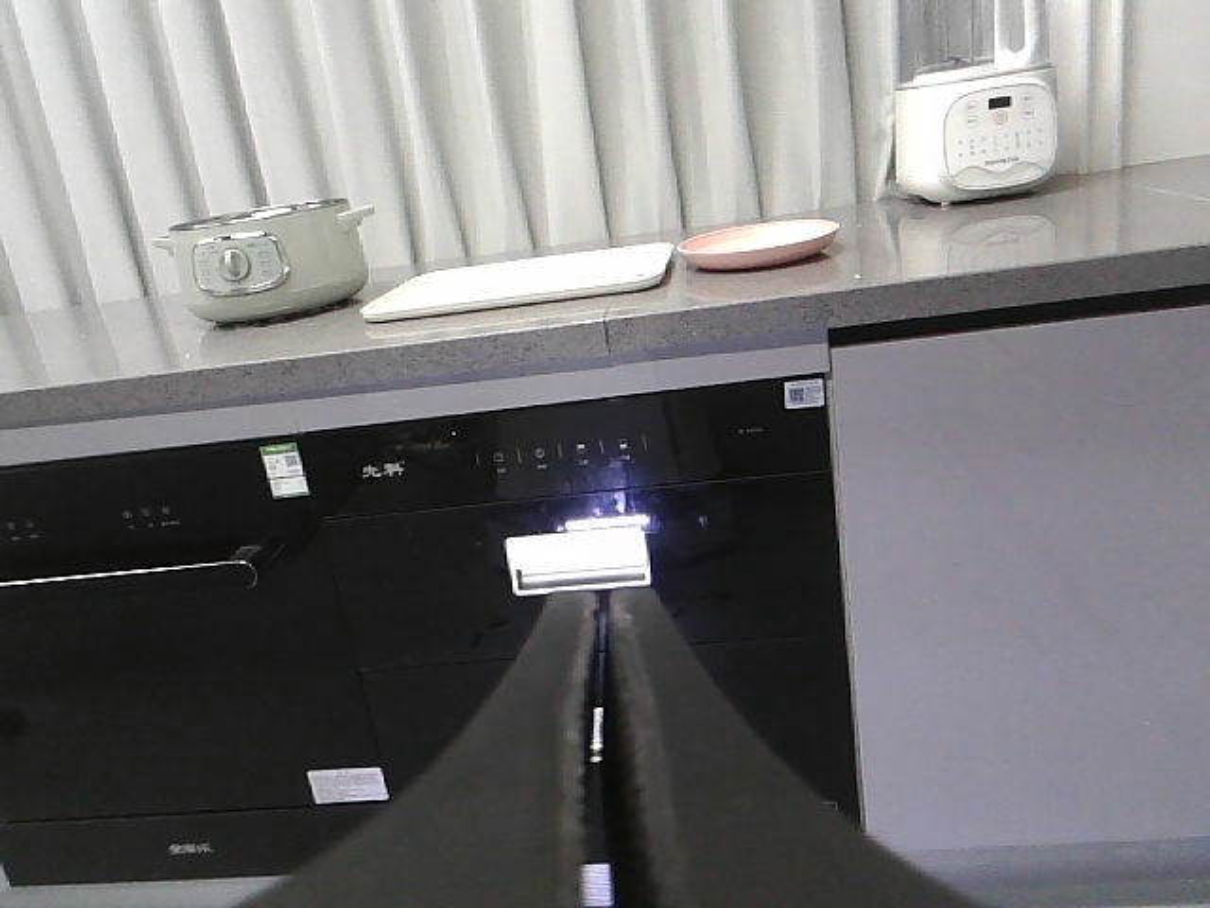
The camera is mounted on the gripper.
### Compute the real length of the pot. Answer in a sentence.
It's about 23 cm long.

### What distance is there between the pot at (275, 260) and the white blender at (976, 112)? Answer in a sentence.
I'd say 94 cm.

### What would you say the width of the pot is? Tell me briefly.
Maybe 14 cm.

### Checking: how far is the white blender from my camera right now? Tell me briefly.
Looks like 126 cm.

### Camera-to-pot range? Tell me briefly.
Estimated at 120 cm.

